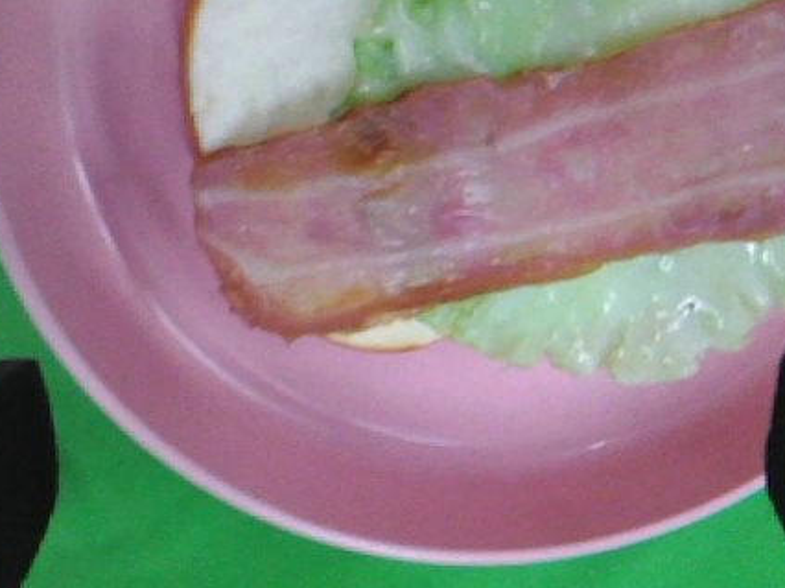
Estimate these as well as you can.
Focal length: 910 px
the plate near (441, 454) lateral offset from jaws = 0.3 inches right.
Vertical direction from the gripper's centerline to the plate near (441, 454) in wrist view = Down.
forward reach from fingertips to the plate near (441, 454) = 2.9 inches.
